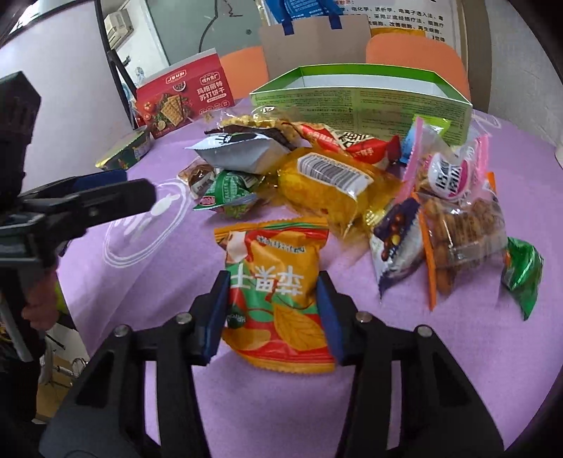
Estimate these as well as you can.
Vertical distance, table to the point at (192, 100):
5 cm
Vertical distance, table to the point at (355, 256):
0 cm
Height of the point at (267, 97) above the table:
6 cm
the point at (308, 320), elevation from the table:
3 cm
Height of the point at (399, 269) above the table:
2 cm
